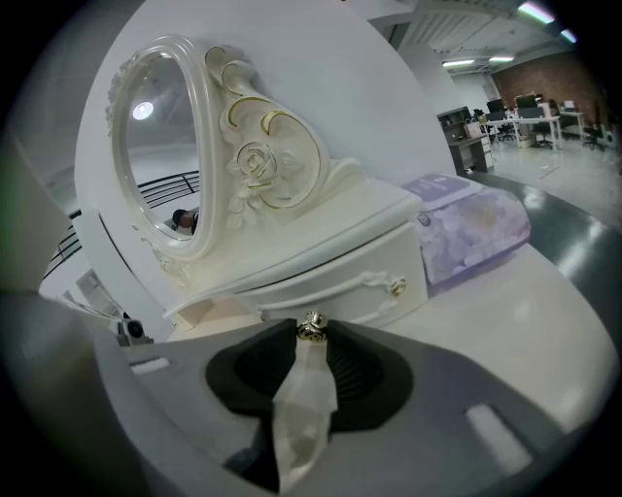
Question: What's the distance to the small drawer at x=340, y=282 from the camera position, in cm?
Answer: 10 cm

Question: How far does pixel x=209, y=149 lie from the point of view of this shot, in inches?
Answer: 7 in

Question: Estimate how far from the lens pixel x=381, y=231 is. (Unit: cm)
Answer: 8 cm

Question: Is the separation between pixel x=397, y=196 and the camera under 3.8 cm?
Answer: no

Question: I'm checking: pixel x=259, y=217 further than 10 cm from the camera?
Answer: yes

